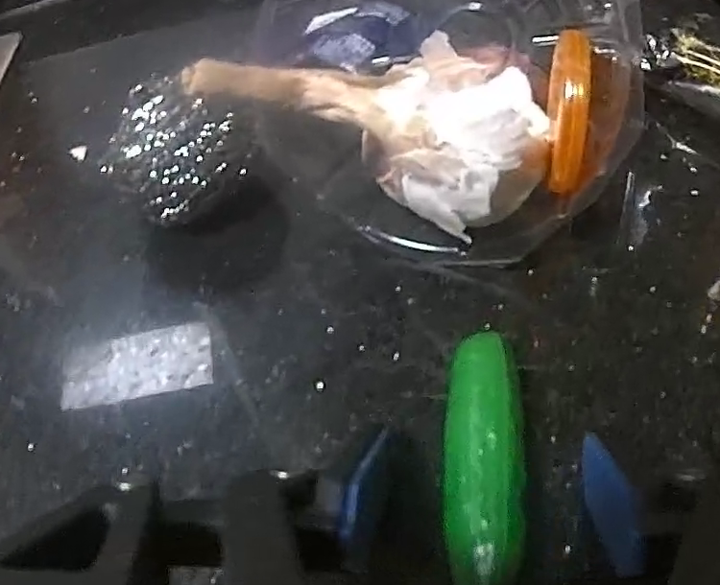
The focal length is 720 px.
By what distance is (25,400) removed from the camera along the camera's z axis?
0.201 metres

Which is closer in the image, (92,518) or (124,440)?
(92,518)

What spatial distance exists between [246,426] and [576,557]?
0.091m

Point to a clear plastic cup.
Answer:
(447, 77)

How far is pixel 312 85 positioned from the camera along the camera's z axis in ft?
0.575

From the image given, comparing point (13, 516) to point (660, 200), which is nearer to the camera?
point (13, 516)

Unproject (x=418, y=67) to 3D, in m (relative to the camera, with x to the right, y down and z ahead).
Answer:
(0.014, -0.057, 0.174)

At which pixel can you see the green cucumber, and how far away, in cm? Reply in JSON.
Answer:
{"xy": [484, 474], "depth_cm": 13.7}

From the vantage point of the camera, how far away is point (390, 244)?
0.222 meters

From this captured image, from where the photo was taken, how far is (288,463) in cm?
17.9

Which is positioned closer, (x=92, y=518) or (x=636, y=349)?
(x=92, y=518)

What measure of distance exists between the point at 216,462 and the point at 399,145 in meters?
0.094

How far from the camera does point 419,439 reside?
179mm

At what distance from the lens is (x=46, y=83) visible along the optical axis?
313mm

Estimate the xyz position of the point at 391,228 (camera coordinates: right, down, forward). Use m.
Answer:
(0.009, -0.020, 0.219)

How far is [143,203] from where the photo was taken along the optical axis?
223 mm

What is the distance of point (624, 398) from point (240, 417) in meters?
0.103

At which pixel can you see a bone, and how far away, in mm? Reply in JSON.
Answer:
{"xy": [276, 86], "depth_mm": 173}

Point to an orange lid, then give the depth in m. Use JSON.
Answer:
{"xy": [569, 110], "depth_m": 0.168}

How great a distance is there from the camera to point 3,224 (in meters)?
0.252

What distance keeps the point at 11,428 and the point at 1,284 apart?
0.201 ft
